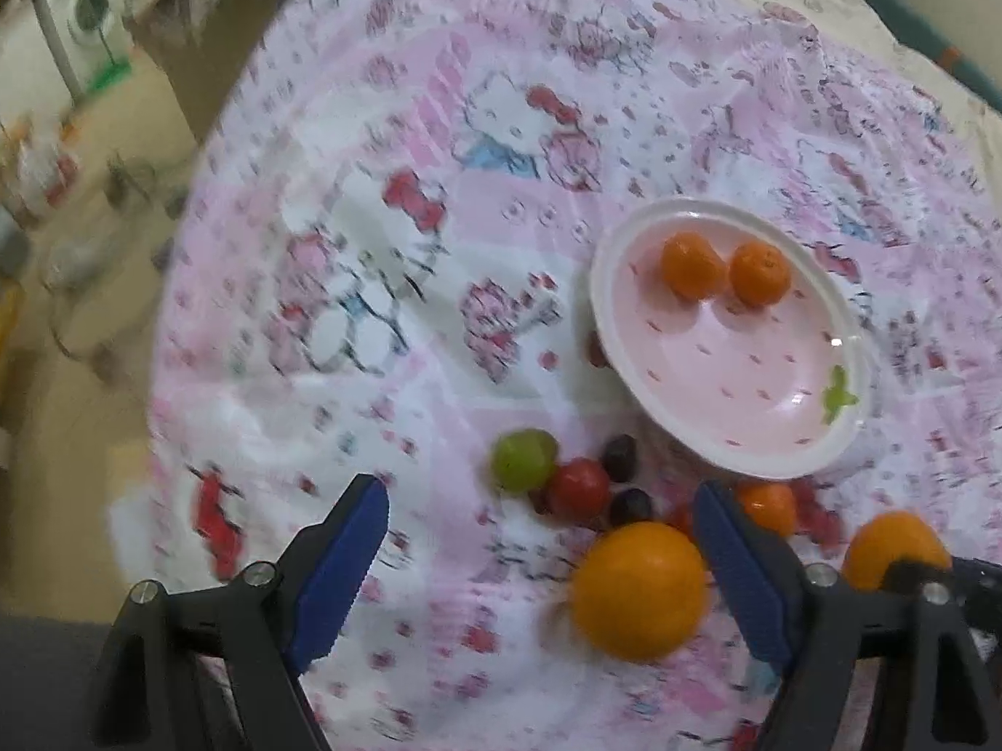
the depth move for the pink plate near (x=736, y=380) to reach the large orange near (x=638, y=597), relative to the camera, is closer
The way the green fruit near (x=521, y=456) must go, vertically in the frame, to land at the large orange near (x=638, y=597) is down.
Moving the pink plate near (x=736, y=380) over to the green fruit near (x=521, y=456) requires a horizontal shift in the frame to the left.
